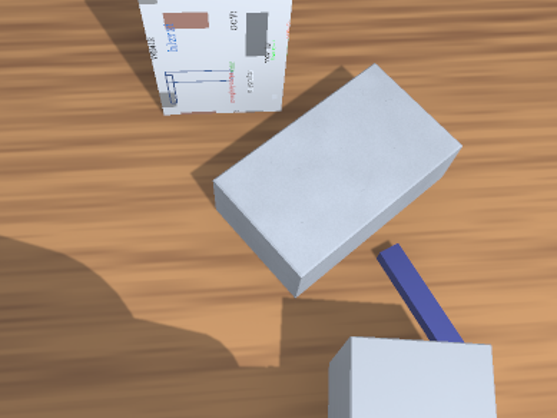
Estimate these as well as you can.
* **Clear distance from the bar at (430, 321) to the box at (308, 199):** 0.9 cm
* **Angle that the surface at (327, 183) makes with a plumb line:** 90 deg
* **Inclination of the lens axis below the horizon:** 65 deg
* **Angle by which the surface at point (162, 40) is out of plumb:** 0 deg
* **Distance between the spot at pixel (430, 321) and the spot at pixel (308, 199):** 7.3 cm
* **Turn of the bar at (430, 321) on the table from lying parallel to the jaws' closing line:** 59 deg
